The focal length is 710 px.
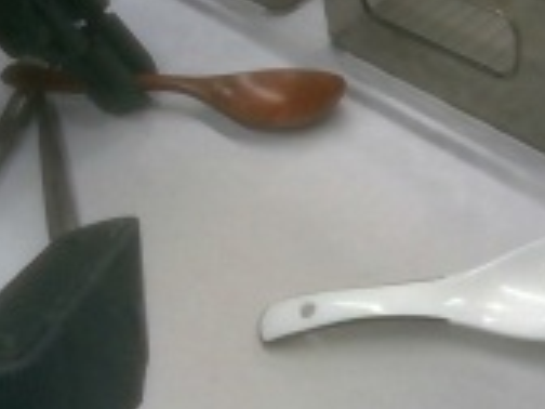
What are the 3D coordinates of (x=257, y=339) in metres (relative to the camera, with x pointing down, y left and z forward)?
(0.050, 0.005, 0.260)

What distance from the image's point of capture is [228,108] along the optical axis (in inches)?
12.96

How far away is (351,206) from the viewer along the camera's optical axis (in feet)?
0.962

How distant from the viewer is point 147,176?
327 millimetres

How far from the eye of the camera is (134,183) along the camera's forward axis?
326mm

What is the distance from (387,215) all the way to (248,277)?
6.2 centimetres

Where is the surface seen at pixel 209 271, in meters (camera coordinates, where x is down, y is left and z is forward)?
(0.027, 0.025, 0.285)

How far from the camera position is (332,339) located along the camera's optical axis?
0.832ft

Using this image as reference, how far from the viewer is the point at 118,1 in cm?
43.1

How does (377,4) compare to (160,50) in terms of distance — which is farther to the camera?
(160,50)

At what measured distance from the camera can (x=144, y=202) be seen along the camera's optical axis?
316mm

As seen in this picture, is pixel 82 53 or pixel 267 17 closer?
pixel 82 53

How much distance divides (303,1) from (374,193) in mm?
151

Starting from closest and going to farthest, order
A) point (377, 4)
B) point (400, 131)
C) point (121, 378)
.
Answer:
point (121, 378)
point (400, 131)
point (377, 4)

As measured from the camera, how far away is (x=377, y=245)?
277mm

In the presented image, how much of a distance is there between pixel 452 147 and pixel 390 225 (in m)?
0.050

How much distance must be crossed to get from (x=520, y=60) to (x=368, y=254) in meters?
0.096

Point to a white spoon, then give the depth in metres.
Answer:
(475, 293), 0.242 metres
